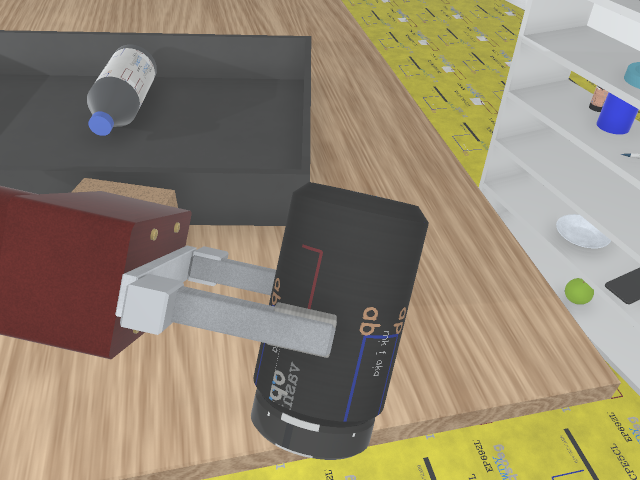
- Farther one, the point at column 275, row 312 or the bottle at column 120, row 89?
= bottle at column 120, row 89
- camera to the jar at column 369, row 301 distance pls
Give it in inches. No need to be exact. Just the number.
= 9
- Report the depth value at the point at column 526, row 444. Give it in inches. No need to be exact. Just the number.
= 50
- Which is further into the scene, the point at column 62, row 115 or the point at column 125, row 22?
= point at column 125, row 22
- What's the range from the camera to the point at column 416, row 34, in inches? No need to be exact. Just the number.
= 124
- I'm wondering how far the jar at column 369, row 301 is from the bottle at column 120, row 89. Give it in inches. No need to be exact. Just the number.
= 26
